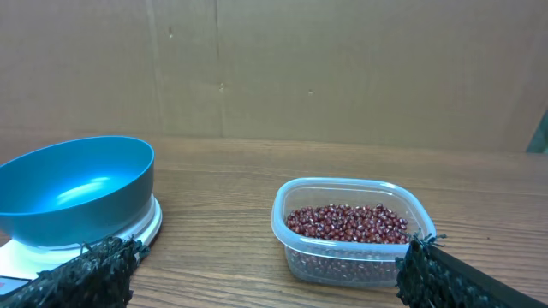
Q1. Which of the image's two halves, right or left, should you print if you want the part of the scale located at column 26, row 260 out of the print?
A. right B. left
A1. A

Q2. In standard image coordinates, is the x value of the scale located at column 26, row 260 less than half the image width?
A. no B. yes
A2. B

